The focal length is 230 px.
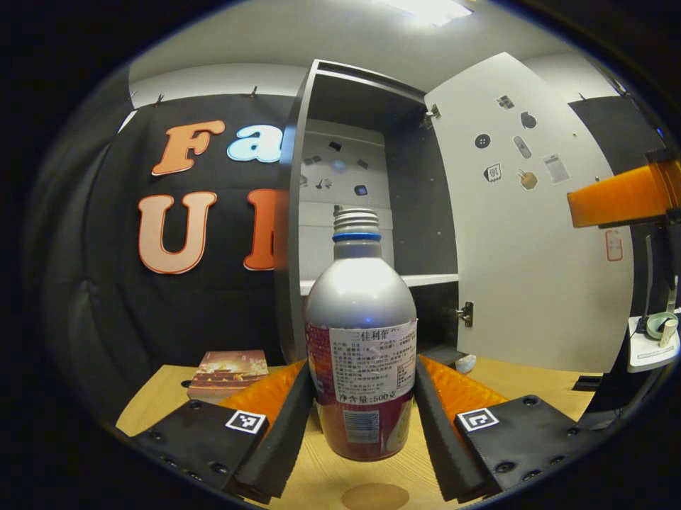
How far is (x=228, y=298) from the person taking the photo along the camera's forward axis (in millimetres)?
668

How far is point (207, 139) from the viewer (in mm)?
698

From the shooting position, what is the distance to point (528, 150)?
25.6 cm

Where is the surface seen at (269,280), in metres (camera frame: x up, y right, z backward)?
(-0.093, -0.235, -0.723)

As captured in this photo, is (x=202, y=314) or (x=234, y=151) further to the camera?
(x=234, y=151)

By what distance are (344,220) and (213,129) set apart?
99.2cm

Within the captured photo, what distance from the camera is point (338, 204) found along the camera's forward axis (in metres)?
0.66

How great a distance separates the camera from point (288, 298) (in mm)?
327

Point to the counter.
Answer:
[312, 474]

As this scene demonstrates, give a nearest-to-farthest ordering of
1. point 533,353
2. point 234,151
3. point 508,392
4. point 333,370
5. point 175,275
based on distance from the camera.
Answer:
point 333,370, point 533,353, point 508,392, point 175,275, point 234,151

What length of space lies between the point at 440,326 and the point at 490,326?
0.468 feet

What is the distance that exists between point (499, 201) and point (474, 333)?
0.30 metres

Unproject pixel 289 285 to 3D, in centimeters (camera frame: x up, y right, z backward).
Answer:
(-4.7, -7.2, -30.7)

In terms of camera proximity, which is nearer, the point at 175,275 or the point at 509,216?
the point at 509,216

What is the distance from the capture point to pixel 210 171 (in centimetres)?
69.4

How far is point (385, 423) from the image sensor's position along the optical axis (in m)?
0.09

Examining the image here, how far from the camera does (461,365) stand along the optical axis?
0.46 meters

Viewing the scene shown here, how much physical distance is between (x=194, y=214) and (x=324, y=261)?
497mm
